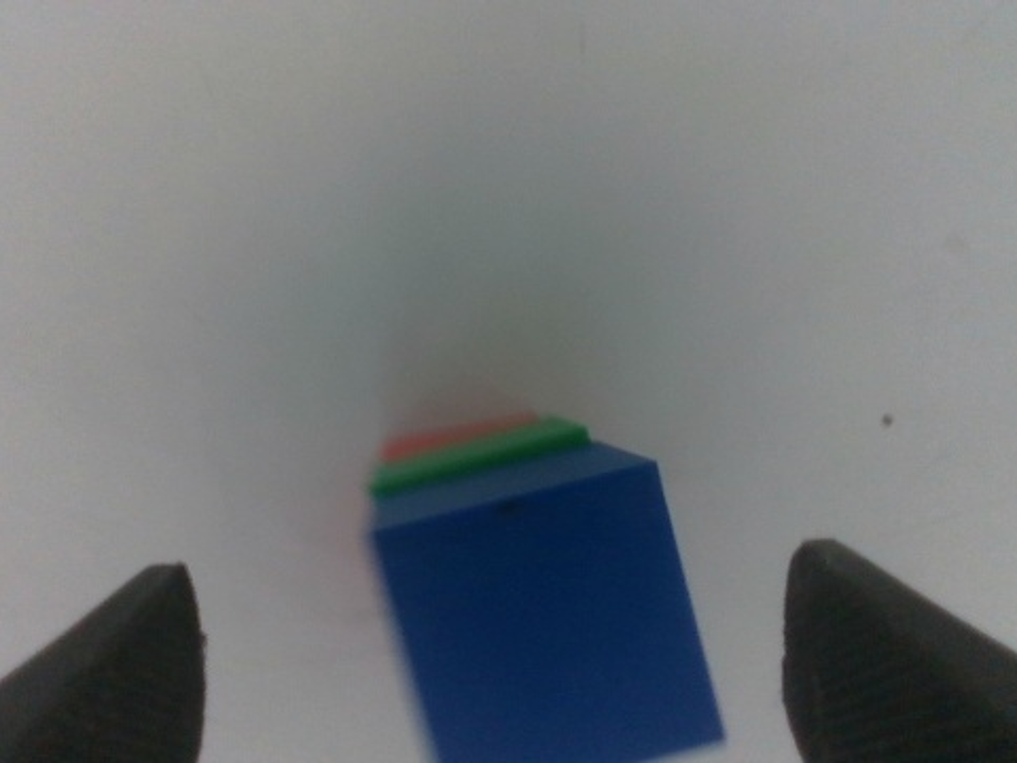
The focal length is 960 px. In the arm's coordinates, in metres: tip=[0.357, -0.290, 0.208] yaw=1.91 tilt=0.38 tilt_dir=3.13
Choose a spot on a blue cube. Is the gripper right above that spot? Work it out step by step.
Blue cube: at (526, 549)
Where the gripper would land: (453, 548)
Offset right in the picture: about 0.014 m
Offset up in the picture: about -0.001 m
Picture right, in the arm's axes = (cos(yaw), sin(yaw)) = (cos(1.91), sin(1.91)) = (-0.333, 0.943)
Picture up, in the arm's axes = (-sin(yaw), cos(yaw)) = (-0.943, -0.333)
Move = offset right * picture right + offset up * picture up = 0.014 * (-0.333, 0.943) + (-0.001) * (-0.943, -0.333) = (-0.004, 0.014) m
New position = tip + move = (0.357, -0.290) + (-0.004, 0.014) = (0.353, -0.276) m
Distance to move = sqrt((-0.004)^2 + 0.014^2) = 0.015 m
Lined up (within 0.02 m)? 0.015 < 0.02, so yes
